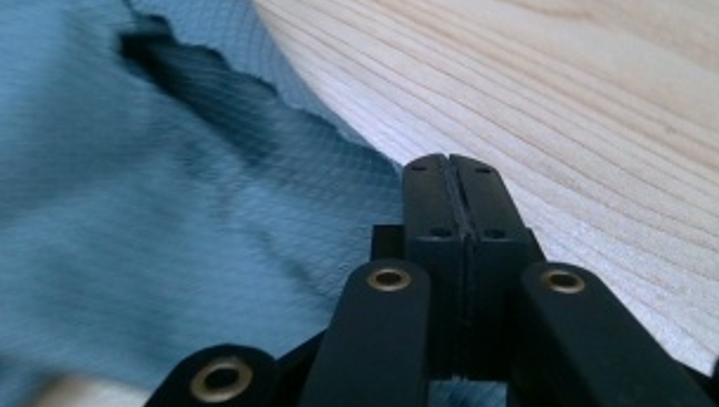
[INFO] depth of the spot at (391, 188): 0.107 meters
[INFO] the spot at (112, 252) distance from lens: 0.110 meters
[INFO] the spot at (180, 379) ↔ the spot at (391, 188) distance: 0.060 meters
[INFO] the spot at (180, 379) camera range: 0.058 meters
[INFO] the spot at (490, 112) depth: 0.137 meters
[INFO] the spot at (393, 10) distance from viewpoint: 0.152 meters
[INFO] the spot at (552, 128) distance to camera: 0.134 meters
